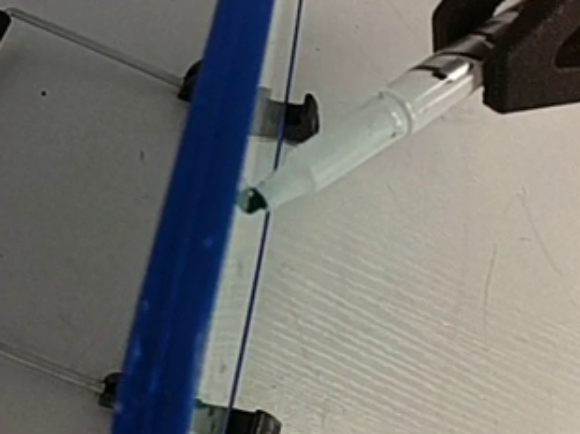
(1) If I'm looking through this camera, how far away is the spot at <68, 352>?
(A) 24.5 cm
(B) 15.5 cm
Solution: (A) 24.5 cm
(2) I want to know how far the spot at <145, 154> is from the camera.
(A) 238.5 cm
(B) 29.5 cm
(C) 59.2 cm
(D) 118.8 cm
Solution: (B) 29.5 cm
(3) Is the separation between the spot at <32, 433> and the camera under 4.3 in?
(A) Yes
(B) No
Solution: (B) No
